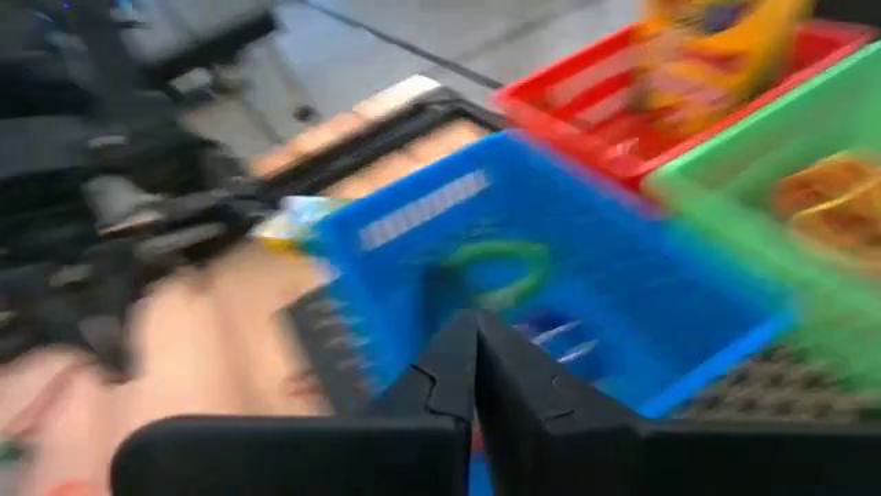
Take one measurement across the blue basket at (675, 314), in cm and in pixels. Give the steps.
Real size ≈ 16.8 cm
Edges: (321, 249), (782, 296)
Size in the image = √((782 − 321)² + (296 − 249)²) = 463 px
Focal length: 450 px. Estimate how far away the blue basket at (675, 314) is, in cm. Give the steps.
Distance from the camera = focal length × real size / size in the image = 450 × 16.8 / 463 = 16.3 cm
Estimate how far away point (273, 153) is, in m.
0.695
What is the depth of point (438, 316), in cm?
22.0
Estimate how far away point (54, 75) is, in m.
0.301
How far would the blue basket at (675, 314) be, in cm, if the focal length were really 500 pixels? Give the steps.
Distance from the camera = focal length × real size / size in the image = 500 × 16.8 / 463 = 18.1 cm
